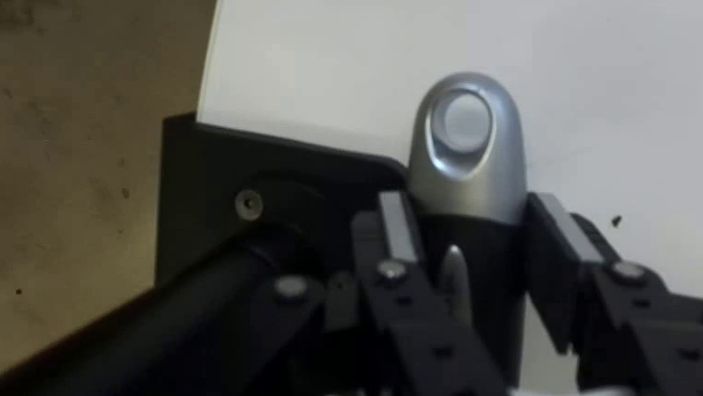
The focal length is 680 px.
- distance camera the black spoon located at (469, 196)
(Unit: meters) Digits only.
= 0.156
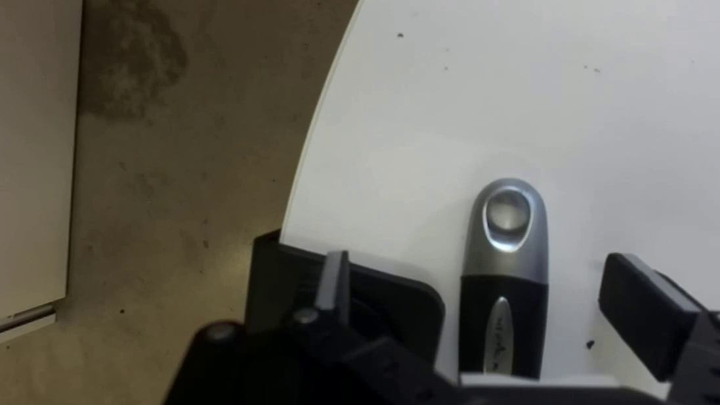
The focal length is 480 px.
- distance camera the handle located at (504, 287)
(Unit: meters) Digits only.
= 0.156
